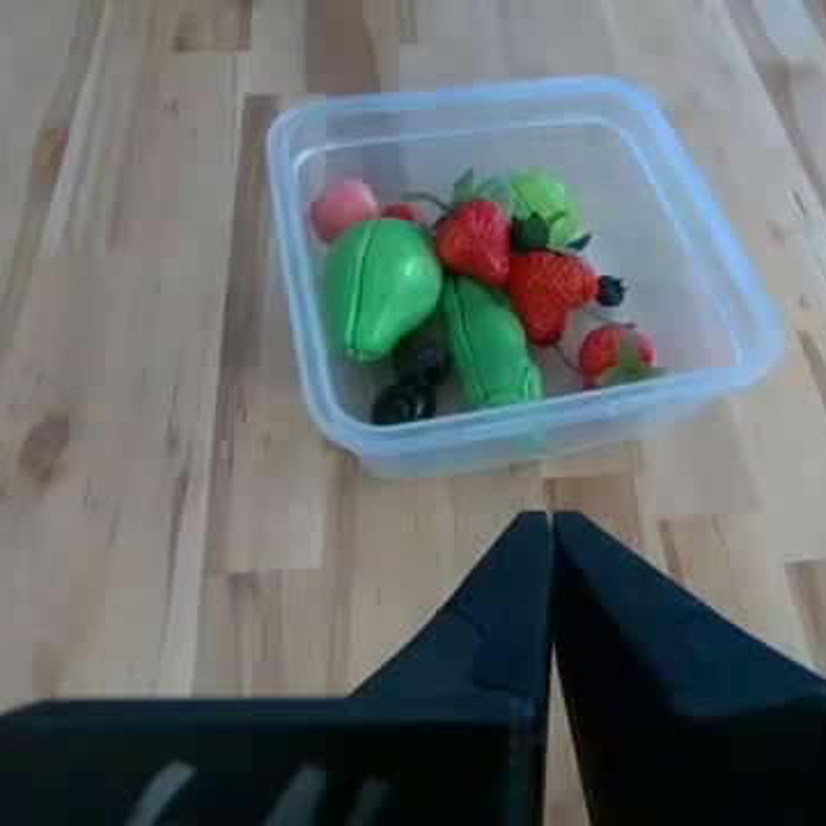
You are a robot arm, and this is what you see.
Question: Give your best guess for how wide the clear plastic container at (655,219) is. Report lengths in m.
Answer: 0.174 metres

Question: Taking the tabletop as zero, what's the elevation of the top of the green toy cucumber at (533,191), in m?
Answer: 0.043 metres

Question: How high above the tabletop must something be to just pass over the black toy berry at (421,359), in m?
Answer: 0.015 metres

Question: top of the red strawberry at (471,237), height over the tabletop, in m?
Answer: 0.054 metres

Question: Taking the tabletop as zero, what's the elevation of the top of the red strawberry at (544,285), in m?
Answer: 0.028 metres

